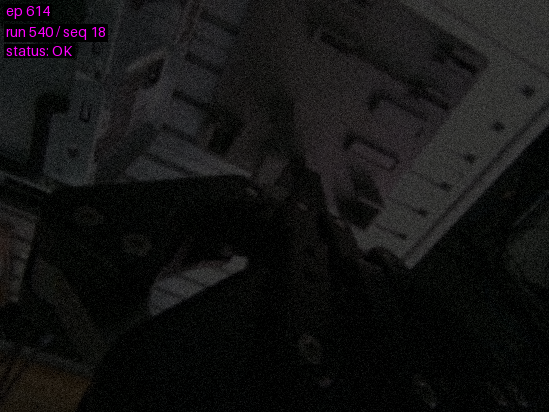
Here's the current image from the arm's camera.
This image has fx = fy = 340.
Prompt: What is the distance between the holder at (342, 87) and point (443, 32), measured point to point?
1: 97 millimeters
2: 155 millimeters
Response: 1

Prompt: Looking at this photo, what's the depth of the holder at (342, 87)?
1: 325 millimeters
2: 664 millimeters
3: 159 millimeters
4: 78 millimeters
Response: 1

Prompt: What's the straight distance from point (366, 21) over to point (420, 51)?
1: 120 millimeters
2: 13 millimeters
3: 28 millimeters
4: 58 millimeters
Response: 4

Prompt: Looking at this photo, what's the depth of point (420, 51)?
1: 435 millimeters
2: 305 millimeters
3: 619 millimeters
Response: 2

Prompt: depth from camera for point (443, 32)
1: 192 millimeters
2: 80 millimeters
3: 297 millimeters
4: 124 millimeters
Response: 3

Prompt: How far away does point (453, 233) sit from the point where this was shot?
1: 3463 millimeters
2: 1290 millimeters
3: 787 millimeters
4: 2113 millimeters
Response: 2

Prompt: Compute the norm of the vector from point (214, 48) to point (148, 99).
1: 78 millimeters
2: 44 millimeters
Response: 1

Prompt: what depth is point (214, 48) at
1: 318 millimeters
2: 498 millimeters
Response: 1

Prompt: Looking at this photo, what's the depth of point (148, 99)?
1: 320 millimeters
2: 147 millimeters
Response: 1

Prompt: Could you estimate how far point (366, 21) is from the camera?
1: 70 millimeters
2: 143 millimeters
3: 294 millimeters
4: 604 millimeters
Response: 3

